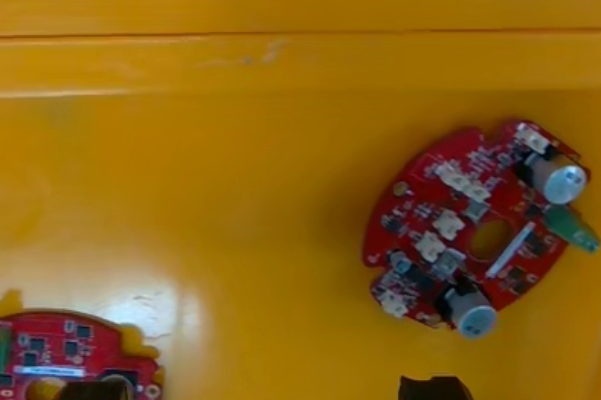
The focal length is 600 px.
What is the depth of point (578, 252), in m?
0.248
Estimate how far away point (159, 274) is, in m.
0.235
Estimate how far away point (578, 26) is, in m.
0.148
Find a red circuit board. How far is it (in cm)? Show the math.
Position in the image: (430, 232)
Edge pixels: (385, 309), (556, 139)
Size in pixels = √((556 - 385)² + (309 - 139)²) = 241 px
Actual size ≈ 8.9 cm
Depth = focal length · actual size / size in pixels = 600 · 8.9 / 241 = 22.2 cm
